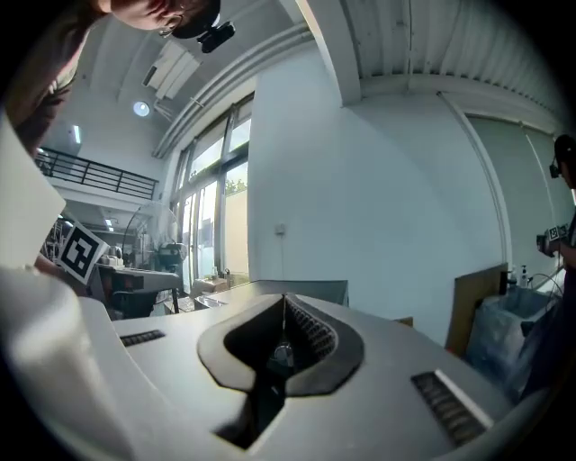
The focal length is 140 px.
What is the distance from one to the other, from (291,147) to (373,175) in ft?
2.733

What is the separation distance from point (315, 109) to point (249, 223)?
1.438 m

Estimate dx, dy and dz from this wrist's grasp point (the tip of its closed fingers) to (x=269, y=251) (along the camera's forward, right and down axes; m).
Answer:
(1.126, -0.185, 0.154)

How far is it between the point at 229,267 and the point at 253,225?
1041 mm

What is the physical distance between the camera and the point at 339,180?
1021 mm

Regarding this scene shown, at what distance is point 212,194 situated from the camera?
2.324m

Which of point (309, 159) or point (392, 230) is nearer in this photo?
point (392, 230)

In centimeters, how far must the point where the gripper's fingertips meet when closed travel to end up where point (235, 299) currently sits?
58.9

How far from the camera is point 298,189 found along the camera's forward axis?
1171 millimetres

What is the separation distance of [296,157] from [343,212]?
702 mm

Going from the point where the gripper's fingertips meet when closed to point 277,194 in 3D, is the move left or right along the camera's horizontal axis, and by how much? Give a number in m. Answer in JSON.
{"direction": "left", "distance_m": 0.114}

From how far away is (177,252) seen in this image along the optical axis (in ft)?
2.750

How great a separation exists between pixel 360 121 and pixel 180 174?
4.864m

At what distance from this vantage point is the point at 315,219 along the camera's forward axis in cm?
107.9

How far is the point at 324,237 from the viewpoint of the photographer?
103.3 cm

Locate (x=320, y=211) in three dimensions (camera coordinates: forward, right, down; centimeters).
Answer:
(106.5, 24.3, -14.4)

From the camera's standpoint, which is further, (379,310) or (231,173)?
(231,173)

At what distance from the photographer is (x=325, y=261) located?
1009 mm

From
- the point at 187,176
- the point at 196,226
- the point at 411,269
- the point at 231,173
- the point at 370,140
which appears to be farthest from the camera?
the point at 187,176

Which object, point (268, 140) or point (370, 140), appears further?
point (268, 140)

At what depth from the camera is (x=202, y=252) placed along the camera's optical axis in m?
2.269

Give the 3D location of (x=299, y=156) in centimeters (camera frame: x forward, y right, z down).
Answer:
(120.3, 8.4, -69.6)

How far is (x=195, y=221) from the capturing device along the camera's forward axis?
2459mm

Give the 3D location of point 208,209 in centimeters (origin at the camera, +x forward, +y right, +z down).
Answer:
(232.7, -154.8, -37.5)

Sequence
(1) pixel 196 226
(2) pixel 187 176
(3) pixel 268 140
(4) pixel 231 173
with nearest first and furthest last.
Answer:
(3) pixel 268 140
(4) pixel 231 173
(1) pixel 196 226
(2) pixel 187 176

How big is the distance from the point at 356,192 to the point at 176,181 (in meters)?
5.043

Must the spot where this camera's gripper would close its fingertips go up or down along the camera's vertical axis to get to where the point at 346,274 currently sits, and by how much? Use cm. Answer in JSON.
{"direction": "down", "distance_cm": 27.7}
